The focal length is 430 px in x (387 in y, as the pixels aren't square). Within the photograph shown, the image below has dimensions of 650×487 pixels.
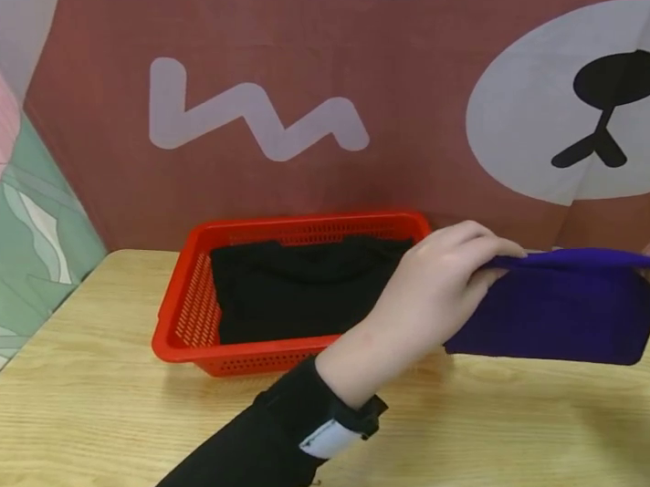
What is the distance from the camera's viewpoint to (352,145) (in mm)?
577

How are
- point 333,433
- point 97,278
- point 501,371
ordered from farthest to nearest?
point 97,278 → point 501,371 → point 333,433

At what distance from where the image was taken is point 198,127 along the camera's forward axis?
59.2cm

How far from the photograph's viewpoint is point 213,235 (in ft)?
2.115

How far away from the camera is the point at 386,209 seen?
2.111ft

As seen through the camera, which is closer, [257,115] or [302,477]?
[302,477]

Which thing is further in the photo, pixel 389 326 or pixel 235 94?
pixel 235 94

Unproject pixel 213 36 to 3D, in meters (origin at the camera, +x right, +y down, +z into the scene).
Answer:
(-0.124, -0.260, 0.506)

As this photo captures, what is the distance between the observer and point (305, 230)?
651mm

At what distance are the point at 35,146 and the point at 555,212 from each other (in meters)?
0.730

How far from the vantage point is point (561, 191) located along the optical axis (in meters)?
0.565

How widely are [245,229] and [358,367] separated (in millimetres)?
396

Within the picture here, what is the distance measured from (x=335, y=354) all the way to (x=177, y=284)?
0.315 metres

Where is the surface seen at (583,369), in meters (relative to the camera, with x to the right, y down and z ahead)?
(0.338, 0.183, 0.530)

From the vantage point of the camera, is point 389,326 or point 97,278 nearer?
point 389,326

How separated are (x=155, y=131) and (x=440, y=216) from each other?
1.371 feet

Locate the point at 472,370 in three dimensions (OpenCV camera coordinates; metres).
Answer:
(0.189, 0.181, 0.535)

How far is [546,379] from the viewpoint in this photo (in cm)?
51.7

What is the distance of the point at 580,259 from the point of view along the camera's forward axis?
1.060ft

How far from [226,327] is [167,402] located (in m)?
0.214

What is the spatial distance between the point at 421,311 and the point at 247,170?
1.376ft

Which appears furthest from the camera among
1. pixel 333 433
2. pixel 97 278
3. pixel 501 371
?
pixel 97 278

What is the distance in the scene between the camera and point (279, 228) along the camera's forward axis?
25.45 inches
